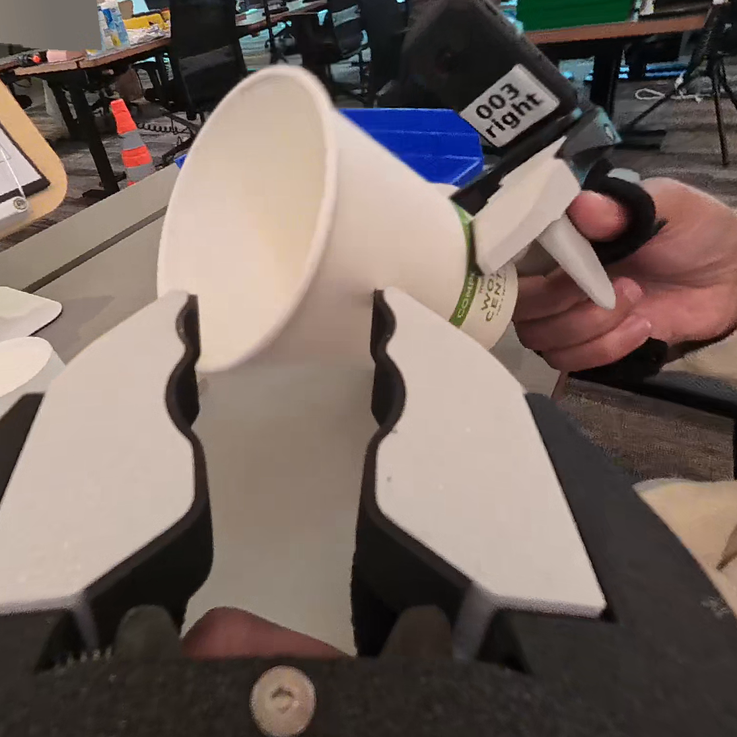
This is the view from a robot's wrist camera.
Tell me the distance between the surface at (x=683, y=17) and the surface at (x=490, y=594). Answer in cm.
approximately 176.7 centimeters

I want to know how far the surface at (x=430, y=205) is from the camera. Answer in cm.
approximately 16.1 centimeters

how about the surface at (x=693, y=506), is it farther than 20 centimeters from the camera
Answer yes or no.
yes

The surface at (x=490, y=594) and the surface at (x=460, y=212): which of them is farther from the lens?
the surface at (x=460, y=212)

